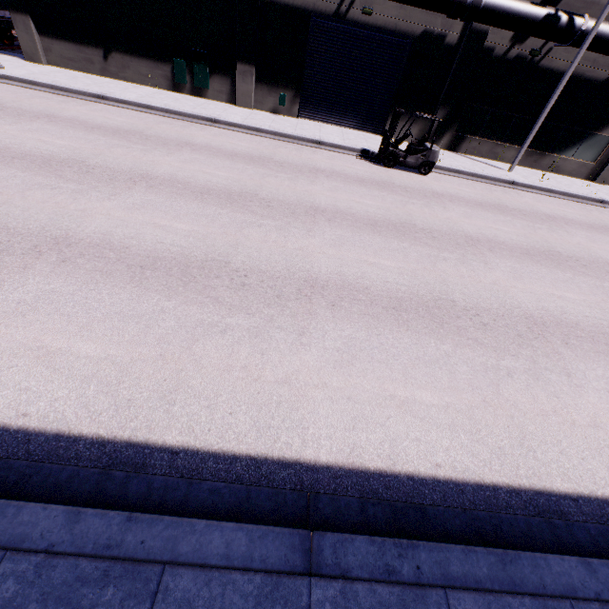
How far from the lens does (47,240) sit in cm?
589

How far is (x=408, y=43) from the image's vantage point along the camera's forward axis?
50.2ft

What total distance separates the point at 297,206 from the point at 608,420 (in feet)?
26.8

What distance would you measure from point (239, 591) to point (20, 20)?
2454cm

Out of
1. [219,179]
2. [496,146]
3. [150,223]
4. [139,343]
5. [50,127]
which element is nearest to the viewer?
[139,343]

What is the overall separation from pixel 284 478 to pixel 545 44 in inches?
874

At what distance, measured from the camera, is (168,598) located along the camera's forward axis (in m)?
2.43

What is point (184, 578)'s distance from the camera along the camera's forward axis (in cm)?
254

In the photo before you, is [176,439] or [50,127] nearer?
[176,439]

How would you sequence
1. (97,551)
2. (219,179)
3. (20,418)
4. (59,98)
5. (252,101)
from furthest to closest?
(252,101) > (59,98) > (219,179) > (20,418) > (97,551)

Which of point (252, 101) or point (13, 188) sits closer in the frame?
point (13, 188)

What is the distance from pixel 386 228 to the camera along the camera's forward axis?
9039 millimetres

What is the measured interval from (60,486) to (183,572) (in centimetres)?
153

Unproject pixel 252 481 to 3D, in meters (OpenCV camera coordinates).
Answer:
(-0.58, 1.98, 3.40)

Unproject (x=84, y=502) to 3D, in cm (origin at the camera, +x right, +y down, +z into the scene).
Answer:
(-213, 192, 294)

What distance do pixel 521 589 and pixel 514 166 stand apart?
19.6 metres

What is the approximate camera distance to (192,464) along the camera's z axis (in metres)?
3.42

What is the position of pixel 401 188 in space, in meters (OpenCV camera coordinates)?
(3.84, -4.59, 12.09)

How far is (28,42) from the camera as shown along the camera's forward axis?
15.5 meters

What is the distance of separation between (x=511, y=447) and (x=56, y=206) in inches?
385

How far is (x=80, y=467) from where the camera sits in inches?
124

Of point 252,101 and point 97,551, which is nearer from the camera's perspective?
point 97,551

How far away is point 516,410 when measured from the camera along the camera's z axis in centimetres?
481
